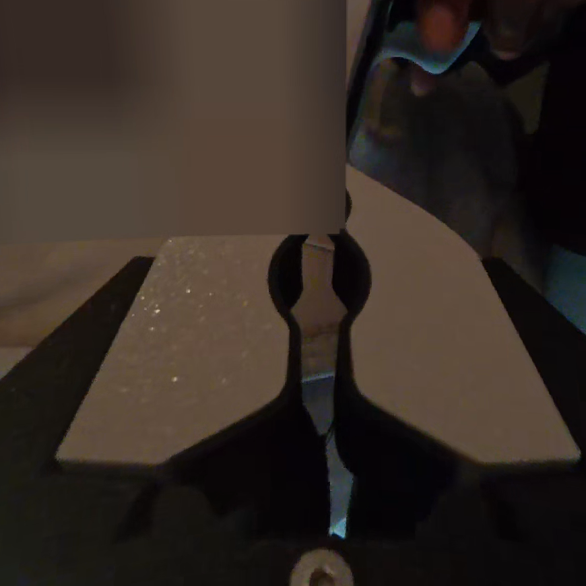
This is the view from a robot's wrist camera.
The distance between the camera and point (60, 505) comes out to 6.5cm.
The distance between the lens and point (264, 507) is 22.5cm.
The z-distance from the camera to point (543, 194) is 24.2cm.
The distance between the lens and point (372, 94) is 21.4cm.
